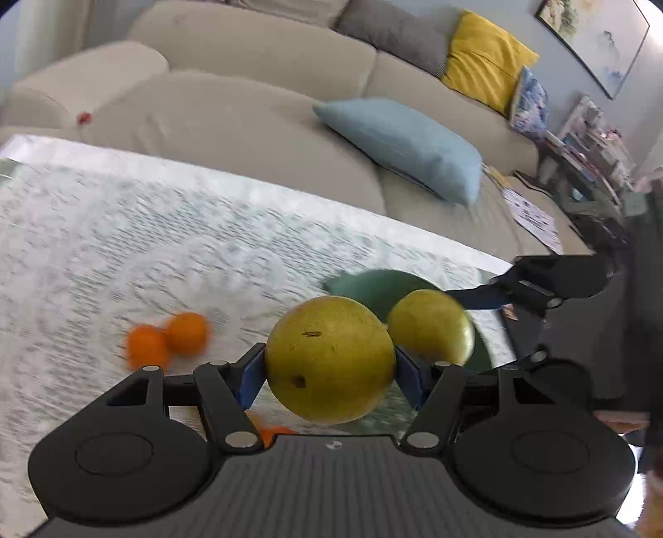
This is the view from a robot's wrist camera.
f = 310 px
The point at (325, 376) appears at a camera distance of 113 mm.
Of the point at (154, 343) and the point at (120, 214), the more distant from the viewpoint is the point at (120, 214).
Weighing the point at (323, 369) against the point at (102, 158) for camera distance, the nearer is the point at (323, 369).
